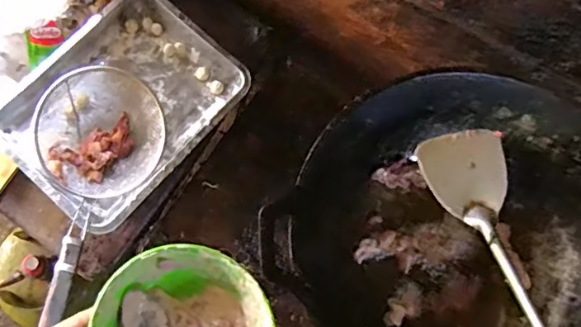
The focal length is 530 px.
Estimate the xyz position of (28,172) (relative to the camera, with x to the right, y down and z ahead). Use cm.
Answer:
(-37.6, 1.5, 69.9)

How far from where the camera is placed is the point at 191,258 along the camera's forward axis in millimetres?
450

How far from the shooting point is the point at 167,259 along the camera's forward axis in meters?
0.44

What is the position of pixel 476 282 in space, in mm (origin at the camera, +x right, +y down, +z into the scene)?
(209, 141, 709)

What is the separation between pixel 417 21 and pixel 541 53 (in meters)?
0.16

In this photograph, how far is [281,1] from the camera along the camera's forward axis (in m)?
0.91

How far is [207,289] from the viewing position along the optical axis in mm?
475

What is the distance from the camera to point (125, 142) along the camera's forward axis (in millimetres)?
761

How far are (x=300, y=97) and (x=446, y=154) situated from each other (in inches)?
11.46

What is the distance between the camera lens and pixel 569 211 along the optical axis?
719 millimetres

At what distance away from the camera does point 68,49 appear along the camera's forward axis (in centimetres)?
75.7

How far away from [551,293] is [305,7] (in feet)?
1.75

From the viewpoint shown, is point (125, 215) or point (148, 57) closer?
point (125, 215)

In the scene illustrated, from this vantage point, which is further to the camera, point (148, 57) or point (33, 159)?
point (148, 57)

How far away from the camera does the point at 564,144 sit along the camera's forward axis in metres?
0.72

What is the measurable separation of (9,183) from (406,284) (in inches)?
22.38

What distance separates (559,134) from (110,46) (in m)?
0.62

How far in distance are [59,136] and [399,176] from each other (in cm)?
48.3

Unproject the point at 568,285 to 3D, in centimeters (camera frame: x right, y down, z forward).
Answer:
(30.3, 13.8, 70.8)

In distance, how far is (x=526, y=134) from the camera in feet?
2.32
